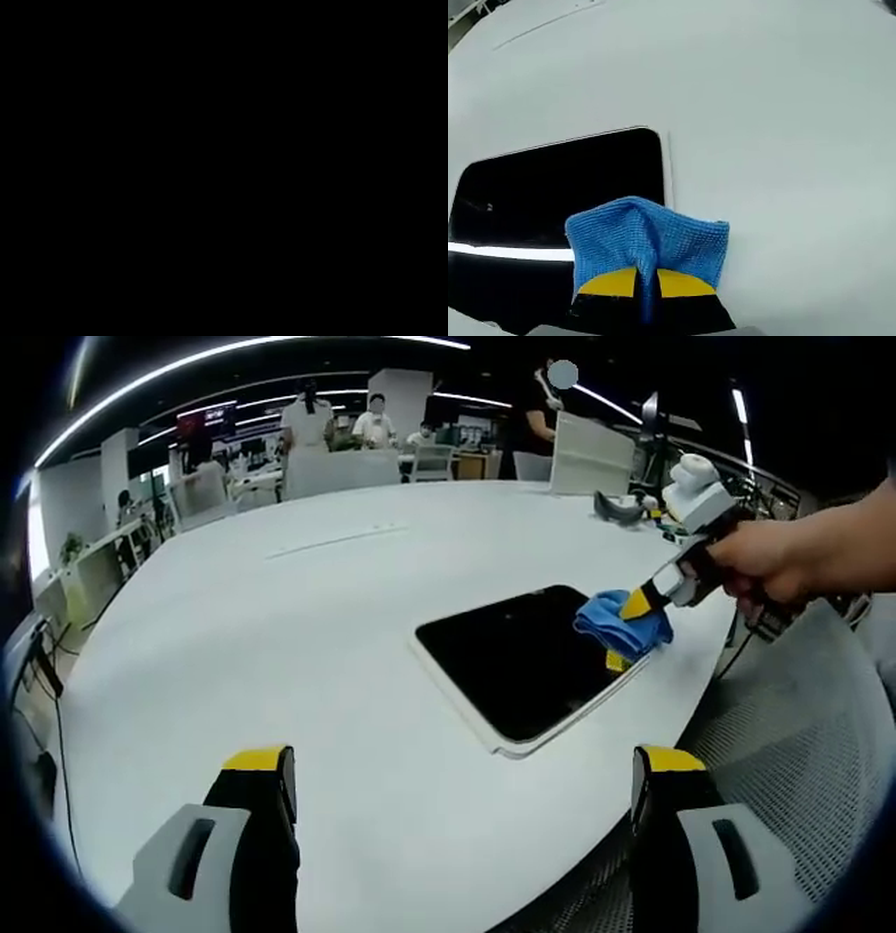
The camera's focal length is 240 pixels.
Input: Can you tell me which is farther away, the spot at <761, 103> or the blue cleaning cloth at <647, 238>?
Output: Of the spot at <761, 103> and the blue cleaning cloth at <647, 238>, the one farther from the camera is the spot at <761, 103>.
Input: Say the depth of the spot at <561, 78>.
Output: The spot at <561, 78> has a depth from the camera of 25.0cm.
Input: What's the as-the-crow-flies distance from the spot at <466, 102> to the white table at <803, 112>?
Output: The distance separating the spot at <466, 102> and the white table at <803, 112> is roughly 47.4cm.
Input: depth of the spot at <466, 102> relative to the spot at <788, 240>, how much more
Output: With the spot at <788, 240> set to zero depth, the spot at <466, 102> sits at 15.1cm.
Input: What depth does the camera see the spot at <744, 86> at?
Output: The distance between the lens and the spot at <744, 86> is 19.9cm.
